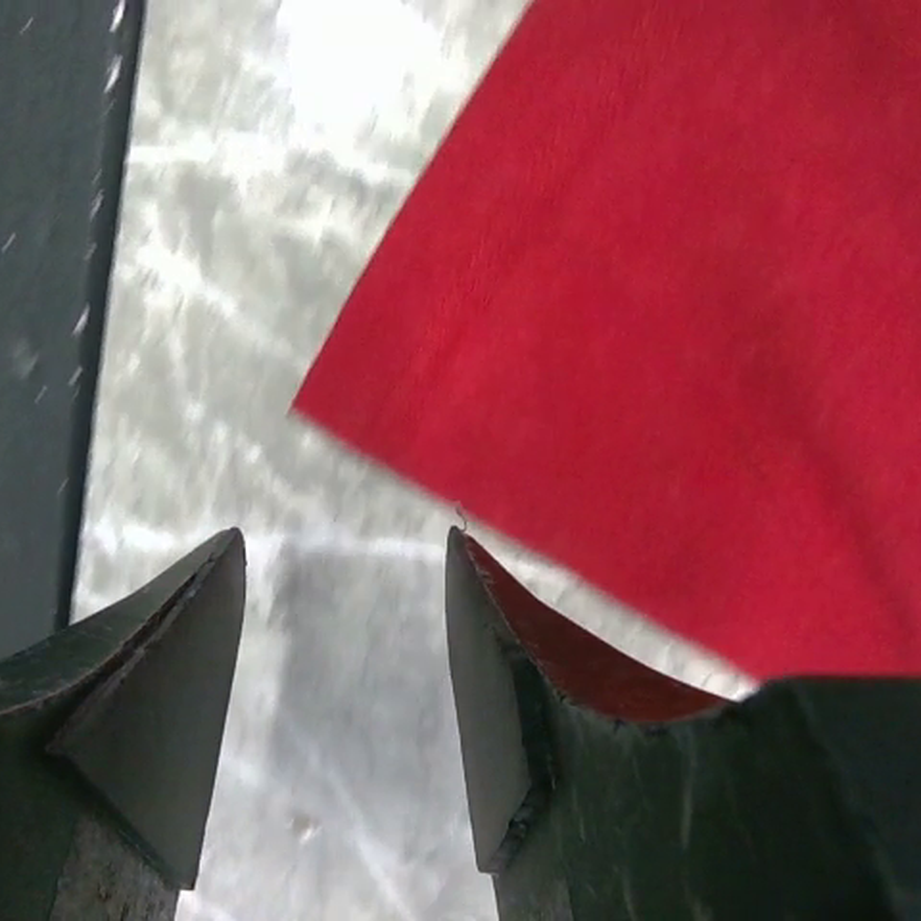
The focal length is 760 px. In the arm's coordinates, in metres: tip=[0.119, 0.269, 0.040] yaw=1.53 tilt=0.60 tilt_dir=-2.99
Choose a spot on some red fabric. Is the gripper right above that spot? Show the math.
Red fabric: at (653, 327)
Spot straight below the gripper: (363, 499)
Gap right in the image: about 0.060 m
Gap up in the image: about 0.041 m
Image right, in the arm's axes = (cos(yaw), sin(yaw)) = (cos(1.53), sin(1.53)) = (0.041, 0.999)
Image up, in the arm's axes = (-sin(yaw), cos(yaw)) = (-0.999, 0.041)
Move = gap right * image right + gap up * image up = 0.060 * (0.041, 0.999) + 0.041 * (-0.999, 0.041) = (-0.038, 0.062) m
Goal = tip + move = (0.119, 0.269) + (-0.038, 0.062) = (0.081, 0.331) m
Length of the move = sqrt((-0.038)^2 + 0.062^2) = 0.073 m
Lined up (within 0.02 m)? 0.073 >= 0.02, so no
